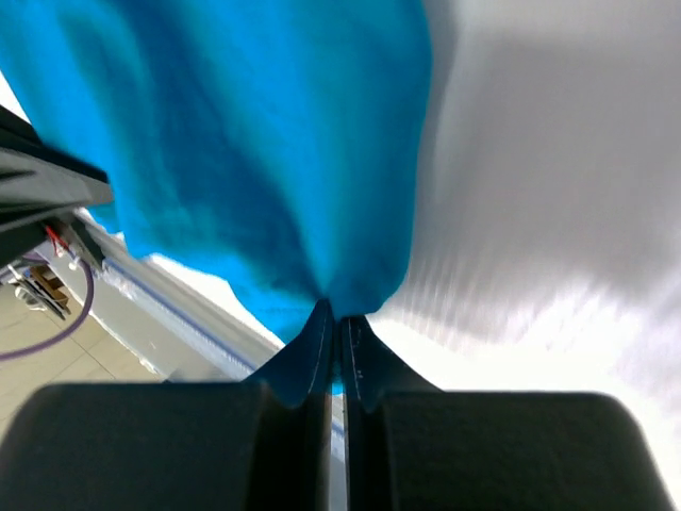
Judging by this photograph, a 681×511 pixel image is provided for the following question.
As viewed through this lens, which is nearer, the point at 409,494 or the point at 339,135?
the point at 409,494

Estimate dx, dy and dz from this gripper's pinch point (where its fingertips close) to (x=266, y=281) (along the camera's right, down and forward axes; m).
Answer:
(-0.026, -0.010, 0.004)

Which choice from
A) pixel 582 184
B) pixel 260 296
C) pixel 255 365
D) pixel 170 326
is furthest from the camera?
pixel 170 326

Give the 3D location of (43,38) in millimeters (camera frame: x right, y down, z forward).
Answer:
(-111, -83, 153)

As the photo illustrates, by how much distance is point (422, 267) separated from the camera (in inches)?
4.80

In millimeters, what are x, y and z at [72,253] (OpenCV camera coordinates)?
(-310, -8, 475)

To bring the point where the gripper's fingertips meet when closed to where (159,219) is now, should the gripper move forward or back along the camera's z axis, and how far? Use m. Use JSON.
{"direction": "forward", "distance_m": 0.024}

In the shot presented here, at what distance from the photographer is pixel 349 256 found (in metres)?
0.130

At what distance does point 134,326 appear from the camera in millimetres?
578

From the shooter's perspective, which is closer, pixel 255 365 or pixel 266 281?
pixel 266 281

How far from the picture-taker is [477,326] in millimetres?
124

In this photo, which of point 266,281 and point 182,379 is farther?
point 182,379

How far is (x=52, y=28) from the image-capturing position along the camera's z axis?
0.480 ft

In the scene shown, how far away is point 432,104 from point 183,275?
0.770 feet

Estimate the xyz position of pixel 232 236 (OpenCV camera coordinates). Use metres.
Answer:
(-0.041, -0.009, 0.155)

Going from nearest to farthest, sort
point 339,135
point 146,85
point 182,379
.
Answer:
point 339,135
point 146,85
point 182,379

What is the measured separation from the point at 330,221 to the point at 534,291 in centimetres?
6.0

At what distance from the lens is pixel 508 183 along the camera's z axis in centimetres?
8.7

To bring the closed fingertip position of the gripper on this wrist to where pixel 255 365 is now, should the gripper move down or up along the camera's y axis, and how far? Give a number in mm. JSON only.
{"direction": "down", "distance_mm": 61}

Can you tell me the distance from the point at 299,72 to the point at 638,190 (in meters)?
0.077

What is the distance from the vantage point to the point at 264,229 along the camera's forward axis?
146mm

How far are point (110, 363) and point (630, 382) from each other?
10.532 feet

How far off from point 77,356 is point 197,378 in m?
2.822

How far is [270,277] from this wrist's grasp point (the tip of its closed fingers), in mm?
27

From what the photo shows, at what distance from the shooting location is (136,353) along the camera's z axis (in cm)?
82.6

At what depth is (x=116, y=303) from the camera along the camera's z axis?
544mm
